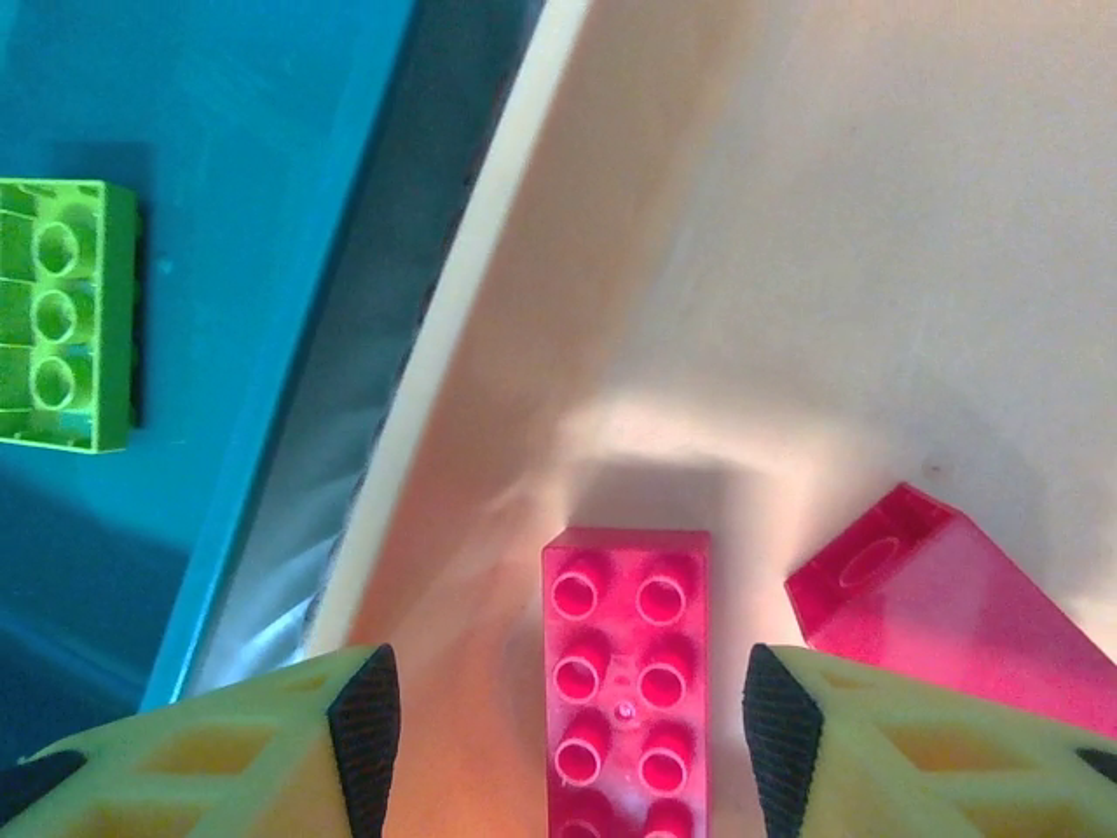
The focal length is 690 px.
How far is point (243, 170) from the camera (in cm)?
16.2
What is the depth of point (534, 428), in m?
0.141
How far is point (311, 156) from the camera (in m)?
0.158
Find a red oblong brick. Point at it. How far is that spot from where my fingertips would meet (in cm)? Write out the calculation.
Where the fingertips would meet: pixel (571, 679), depth ~ 9.3 cm
Red oblong brick: pixel (627, 673), depth ~ 12.9 cm
Forward = object depth - fingertip depth = 12.9 - 9.3 = 3.6 cm
Right of the fingertips ~ 1.1 cm
Down from the fingertips ~ 1.2 cm
Distance = sqrt(forward**2 + right**2 + down**2) = sqrt(3.6**2 + 1.1**2 + 1.2**2) = 4.0 cm
